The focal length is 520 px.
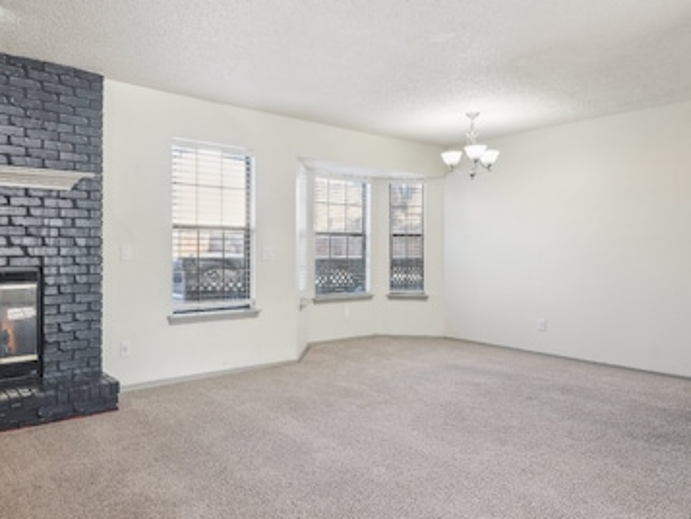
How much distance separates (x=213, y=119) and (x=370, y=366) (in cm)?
291

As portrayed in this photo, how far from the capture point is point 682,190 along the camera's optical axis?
509cm

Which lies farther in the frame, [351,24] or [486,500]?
[351,24]

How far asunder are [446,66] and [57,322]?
11.7ft

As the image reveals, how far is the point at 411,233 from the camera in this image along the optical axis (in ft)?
23.8

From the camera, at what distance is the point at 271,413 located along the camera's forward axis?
3838 mm

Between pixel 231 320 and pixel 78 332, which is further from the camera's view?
pixel 231 320

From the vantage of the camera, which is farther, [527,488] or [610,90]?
[610,90]

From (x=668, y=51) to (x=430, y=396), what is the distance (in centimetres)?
308

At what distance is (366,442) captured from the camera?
3.30 m

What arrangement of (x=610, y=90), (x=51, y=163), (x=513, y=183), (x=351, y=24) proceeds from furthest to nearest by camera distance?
(x=513, y=183), (x=610, y=90), (x=51, y=163), (x=351, y=24)

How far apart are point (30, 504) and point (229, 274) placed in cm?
291

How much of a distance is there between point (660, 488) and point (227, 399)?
290 cm

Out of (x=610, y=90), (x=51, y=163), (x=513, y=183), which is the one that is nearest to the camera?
(x=51, y=163)

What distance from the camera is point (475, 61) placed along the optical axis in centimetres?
386

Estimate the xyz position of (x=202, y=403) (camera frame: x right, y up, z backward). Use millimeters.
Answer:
(-1135, -1124, -4035)

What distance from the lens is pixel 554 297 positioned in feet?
19.6

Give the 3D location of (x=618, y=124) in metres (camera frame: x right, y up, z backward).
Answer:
(2.78, 1.39, -5.47)

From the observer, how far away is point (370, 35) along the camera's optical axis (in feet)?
11.0

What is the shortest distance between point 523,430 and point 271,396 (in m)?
1.93

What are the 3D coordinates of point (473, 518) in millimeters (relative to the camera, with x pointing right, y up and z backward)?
(566, -1161, -2414)

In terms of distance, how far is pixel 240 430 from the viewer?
11.4 ft

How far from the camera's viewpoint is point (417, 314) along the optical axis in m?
7.19
